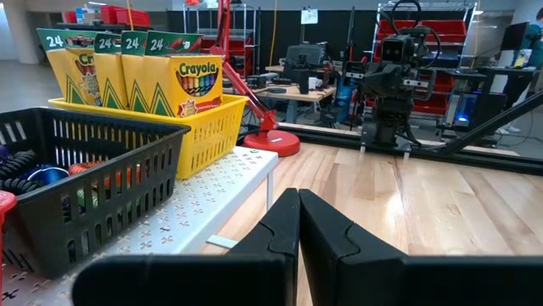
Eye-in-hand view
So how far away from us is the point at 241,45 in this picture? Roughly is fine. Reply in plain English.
4474 millimeters from the camera.

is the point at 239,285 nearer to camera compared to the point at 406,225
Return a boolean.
True

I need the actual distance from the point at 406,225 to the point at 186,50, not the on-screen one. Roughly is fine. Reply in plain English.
I get 389 millimeters.

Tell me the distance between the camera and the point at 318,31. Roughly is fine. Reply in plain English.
Roughly 4155 millimeters from the viewpoint.

